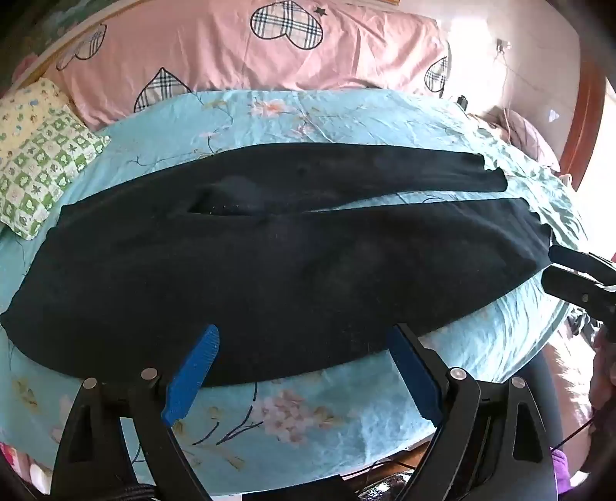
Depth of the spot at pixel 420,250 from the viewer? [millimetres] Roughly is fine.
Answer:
187
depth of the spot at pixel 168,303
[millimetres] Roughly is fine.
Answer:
176
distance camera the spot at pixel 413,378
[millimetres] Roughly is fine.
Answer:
81
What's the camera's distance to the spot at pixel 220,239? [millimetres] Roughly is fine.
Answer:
207
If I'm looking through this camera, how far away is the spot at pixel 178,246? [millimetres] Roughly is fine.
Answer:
203
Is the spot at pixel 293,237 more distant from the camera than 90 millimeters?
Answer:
Yes
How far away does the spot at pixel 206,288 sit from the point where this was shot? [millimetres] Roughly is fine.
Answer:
185
